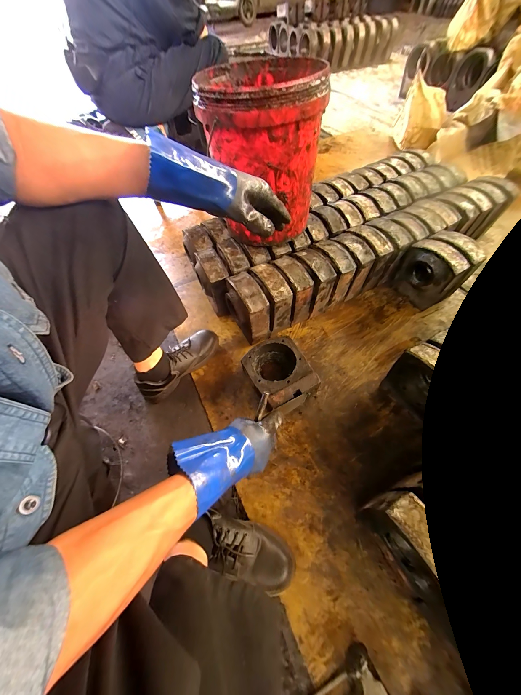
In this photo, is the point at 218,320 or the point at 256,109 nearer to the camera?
the point at 256,109

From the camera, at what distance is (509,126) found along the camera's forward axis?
1.091m

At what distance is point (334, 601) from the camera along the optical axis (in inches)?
18.09

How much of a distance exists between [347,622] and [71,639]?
509 millimetres

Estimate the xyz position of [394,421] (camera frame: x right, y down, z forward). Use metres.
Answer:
(0.360, 0.198, 0.633)

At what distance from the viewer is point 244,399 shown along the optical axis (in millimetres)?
676

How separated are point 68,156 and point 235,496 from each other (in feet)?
2.185

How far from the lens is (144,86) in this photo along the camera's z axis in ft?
3.243

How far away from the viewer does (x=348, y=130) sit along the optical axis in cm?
184.4

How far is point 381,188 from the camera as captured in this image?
91.1 centimetres

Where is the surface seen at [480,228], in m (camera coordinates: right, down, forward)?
(0.853, -0.462, 0.910)

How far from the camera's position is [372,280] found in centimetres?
82.4

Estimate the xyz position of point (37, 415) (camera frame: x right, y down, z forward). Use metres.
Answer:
(-0.198, 0.061, 0.209)

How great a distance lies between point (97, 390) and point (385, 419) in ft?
2.769

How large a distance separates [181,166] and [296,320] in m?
0.549

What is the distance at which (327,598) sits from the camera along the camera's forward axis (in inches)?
18.22

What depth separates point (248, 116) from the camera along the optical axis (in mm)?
471

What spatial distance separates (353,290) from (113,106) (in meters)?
1.307

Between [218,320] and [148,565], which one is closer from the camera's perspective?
[148,565]

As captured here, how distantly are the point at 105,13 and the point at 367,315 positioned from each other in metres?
1.407

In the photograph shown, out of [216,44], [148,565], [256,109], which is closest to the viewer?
[148,565]

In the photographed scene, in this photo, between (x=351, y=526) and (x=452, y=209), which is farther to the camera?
(x=452, y=209)

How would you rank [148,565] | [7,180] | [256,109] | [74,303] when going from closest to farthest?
1. [148,565]
2. [7,180]
3. [74,303]
4. [256,109]
